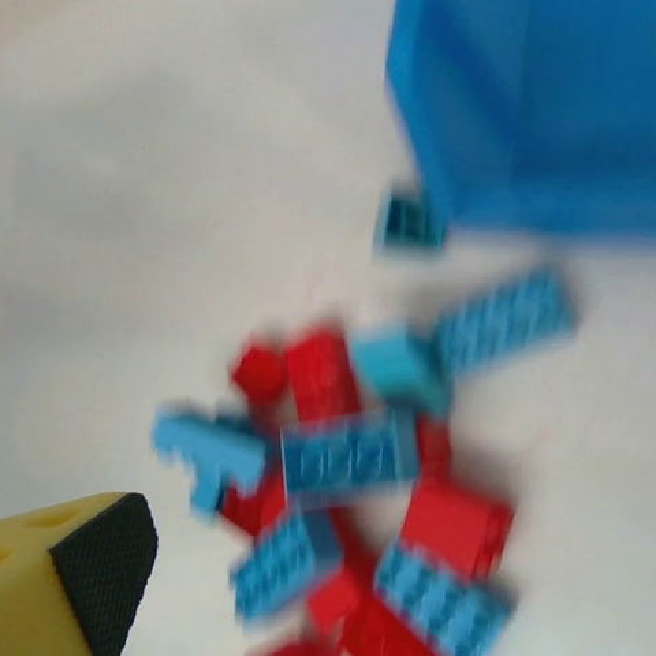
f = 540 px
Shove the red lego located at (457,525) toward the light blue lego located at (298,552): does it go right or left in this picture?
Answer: Left
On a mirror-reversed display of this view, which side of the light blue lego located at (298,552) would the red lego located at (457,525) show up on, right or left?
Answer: Left
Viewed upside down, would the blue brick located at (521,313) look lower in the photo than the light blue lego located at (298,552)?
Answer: Yes
